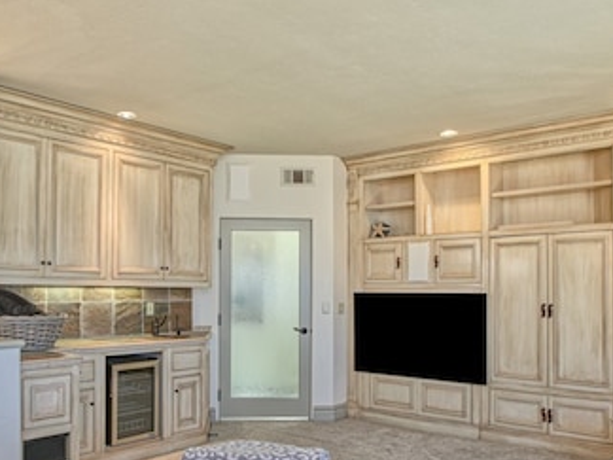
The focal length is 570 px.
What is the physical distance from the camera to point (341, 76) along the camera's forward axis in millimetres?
3596

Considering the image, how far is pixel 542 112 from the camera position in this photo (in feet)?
14.5

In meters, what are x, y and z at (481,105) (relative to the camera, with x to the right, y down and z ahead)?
(1.23, -0.87, 4.20)

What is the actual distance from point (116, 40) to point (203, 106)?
1.13 m

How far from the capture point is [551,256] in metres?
4.61

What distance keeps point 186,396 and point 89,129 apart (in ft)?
7.12

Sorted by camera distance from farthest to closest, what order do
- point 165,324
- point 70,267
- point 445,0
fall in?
point 165,324, point 70,267, point 445,0

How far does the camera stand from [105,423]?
3.78 metres

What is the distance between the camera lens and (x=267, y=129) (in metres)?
4.73

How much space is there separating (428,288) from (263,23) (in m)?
3.06

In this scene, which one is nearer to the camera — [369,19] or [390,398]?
[369,19]

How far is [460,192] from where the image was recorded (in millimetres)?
5428

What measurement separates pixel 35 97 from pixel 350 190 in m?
3.01

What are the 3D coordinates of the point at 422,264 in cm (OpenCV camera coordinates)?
(105, 32, 522)

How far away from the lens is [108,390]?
152 inches

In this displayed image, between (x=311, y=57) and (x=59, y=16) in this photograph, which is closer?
(x=59, y=16)

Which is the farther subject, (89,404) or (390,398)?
(390,398)

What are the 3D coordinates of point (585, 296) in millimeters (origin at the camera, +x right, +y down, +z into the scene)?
(2122, 520, 4432)

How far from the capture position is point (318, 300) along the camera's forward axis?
5.45 m

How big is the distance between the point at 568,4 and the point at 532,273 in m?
2.45

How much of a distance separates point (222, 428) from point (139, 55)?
3.20m

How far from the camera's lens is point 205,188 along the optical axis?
5.08 metres

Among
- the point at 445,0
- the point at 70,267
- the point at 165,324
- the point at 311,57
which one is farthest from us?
the point at 165,324
